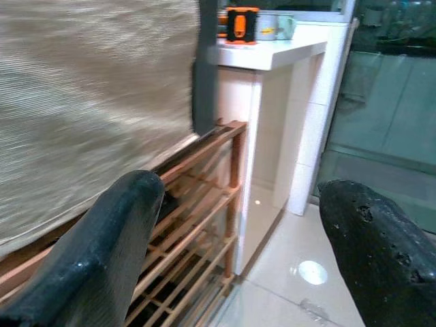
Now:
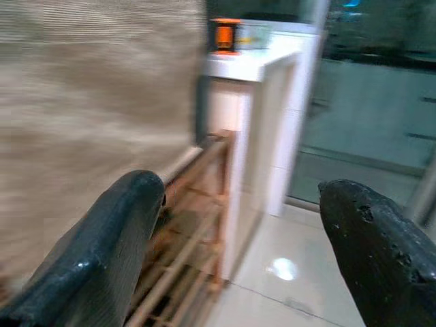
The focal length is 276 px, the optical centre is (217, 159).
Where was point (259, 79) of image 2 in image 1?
[270, 68]
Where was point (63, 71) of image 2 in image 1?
[33, 48]
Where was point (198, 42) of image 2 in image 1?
[195, 27]
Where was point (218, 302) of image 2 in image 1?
[228, 296]
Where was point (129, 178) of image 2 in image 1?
on the gripper
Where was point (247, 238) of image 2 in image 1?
[265, 235]
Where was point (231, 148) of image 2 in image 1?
[243, 140]
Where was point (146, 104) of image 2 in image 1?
[132, 87]
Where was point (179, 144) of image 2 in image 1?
[176, 131]
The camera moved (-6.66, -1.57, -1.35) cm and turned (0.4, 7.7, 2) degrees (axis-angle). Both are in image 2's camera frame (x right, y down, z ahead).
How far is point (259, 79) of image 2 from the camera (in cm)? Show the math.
Match in image 1: (270, 68)
Lens distortion: small
With the camera's turn undone = (270, 68) rotated by (-0.4, -7.7, -2) degrees = (229, 70)
Disparity in x = 229 - 259 = -30 px
Pixels from centre = 229 - 217 = 12 px
Depth = (focal length · move right - pixels from centre · move ahead) / disparity = (276 · (-6.66) - 12 · (-1.35)) / (-30) = (-1838.16 - (-16.2)) / (-30) = -1821.96 / (-30) = 60.7 cm
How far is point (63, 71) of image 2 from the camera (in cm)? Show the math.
Match in image 1: (33, 48)
Lens distortion: small
With the camera's turn undone = (33, 48) rotated by (-0.4, -7.7, -2) degrees = (-30, 46)
Disparity in x = -30 - 63 = -93 px
Pixels from centre = -30 - 217 = -247 px
Depth = (focal length · move right - pixels from centre · move ahead) / disparity = (276 · (-6.66) - (-247) · (-1.35)) / (-93) = (-1838.16 - 333.45) / (-93) = -2171.61 / (-93) = 23.4 cm
